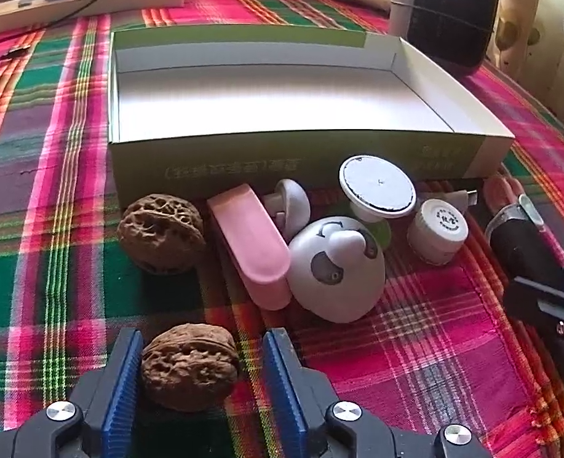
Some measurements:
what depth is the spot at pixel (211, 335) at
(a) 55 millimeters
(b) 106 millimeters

b

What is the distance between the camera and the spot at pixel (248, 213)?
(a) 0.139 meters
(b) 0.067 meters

a

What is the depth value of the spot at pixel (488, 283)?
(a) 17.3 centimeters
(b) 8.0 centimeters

a

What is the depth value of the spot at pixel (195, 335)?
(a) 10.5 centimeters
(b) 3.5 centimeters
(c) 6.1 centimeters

a

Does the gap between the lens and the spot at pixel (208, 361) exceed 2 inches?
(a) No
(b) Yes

b

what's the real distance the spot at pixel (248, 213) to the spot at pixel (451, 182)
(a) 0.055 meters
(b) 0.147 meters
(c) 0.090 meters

b

